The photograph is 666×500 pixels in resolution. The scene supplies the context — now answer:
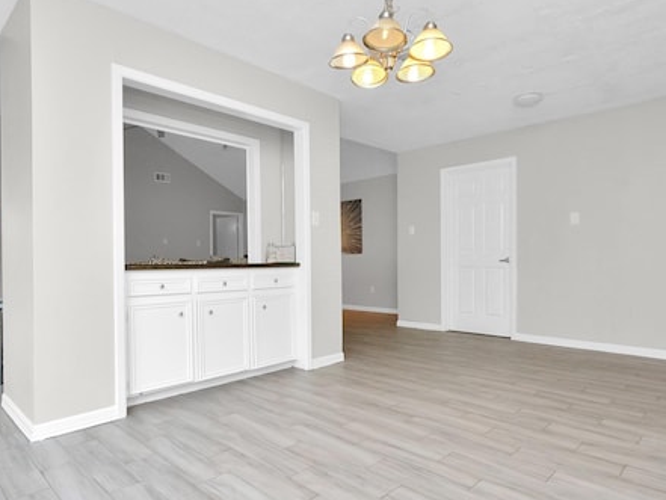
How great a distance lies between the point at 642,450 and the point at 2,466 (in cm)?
314

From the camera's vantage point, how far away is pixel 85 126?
250cm

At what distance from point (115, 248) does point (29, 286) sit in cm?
50

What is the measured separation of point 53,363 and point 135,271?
2.36 ft

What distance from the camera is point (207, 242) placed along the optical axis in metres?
6.55

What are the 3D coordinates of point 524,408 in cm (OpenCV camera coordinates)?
(123, 103, 292)

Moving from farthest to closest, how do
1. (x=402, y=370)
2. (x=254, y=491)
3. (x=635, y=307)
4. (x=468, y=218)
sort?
(x=468, y=218) → (x=635, y=307) → (x=402, y=370) → (x=254, y=491)

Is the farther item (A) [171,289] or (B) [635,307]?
(B) [635,307]

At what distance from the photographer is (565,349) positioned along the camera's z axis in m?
4.82

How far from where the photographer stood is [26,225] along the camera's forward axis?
240 centimetres

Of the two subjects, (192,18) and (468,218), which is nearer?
(192,18)

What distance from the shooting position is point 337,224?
4.17 meters

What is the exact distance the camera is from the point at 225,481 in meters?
1.88

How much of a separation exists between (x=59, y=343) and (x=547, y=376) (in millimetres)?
3596

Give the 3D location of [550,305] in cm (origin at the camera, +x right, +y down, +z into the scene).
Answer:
(242, 63, 509)

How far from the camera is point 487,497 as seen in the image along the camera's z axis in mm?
1816

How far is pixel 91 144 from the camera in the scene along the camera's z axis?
2.53 metres

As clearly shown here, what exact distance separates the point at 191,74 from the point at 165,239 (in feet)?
15.1

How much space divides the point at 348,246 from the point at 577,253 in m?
4.43

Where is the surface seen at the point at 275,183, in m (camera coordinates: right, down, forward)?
(-0.60, -0.68, 4.46)

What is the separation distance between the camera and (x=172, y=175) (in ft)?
22.4

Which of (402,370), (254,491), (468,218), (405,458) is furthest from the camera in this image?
(468,218)

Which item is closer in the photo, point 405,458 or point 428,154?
point 405,458
